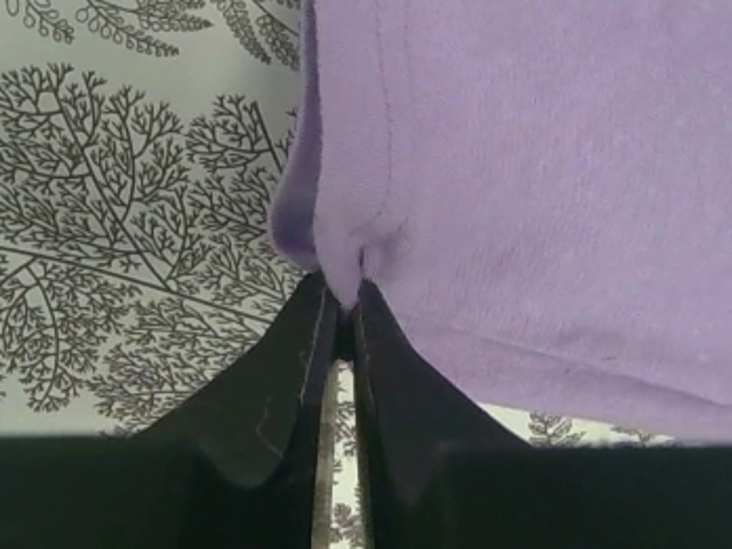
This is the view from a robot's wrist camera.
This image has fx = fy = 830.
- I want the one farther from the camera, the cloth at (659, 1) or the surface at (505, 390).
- That's the surface at (505, 390).
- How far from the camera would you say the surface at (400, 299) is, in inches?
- Looks like 6.7 inches.
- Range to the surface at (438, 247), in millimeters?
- 163 millimeters.
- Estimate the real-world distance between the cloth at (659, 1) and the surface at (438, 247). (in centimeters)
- roughly 6.1 centimeters
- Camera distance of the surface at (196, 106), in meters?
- About 0.147 meters.
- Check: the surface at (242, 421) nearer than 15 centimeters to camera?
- yes
